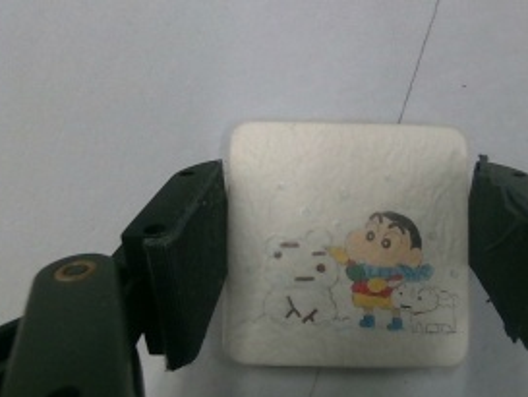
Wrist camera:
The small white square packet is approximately 51 millimeters in width.
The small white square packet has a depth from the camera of 88 millimeters.
